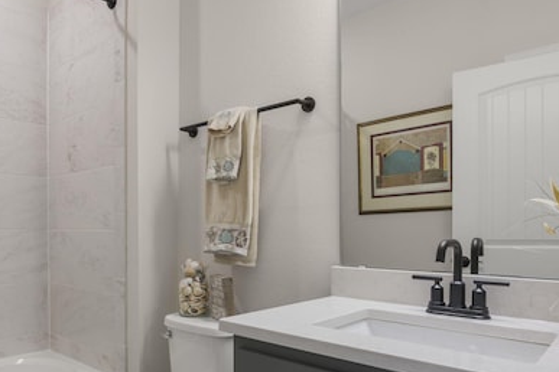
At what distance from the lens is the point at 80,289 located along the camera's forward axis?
6.92 feet

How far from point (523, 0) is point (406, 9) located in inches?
12.3

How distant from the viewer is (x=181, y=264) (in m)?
1.98

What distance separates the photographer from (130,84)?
6.28 feet

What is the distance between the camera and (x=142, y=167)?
6.14ft

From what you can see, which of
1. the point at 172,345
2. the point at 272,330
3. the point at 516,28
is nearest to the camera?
the point at 272,330

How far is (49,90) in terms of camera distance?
243cm

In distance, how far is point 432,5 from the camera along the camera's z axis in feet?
4.73

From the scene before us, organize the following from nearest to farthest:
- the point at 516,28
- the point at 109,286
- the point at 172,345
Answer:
the point at 516,28, the point at 172,345, the point at 109,286

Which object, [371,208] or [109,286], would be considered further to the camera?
[109,286]

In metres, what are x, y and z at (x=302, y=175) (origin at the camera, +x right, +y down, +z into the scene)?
(0.07, -0.03, 1.62)

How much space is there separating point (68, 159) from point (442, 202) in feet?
6.07

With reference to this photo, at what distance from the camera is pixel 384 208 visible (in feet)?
4.76

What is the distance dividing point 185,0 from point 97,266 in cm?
132

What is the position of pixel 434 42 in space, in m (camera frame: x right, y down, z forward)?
(0.44, -0.42, 1.43)

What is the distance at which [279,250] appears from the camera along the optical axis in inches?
65.5

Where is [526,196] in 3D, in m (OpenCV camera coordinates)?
(0.62, 0.03, 1.25)

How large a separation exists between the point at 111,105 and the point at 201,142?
480 millimetres

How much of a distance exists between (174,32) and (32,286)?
5.10 feet

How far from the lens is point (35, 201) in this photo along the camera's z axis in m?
2.32

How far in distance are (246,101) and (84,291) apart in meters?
1.25

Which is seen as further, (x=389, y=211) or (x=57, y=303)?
(x=57, y=303)

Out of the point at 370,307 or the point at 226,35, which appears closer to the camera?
the point at 370,307
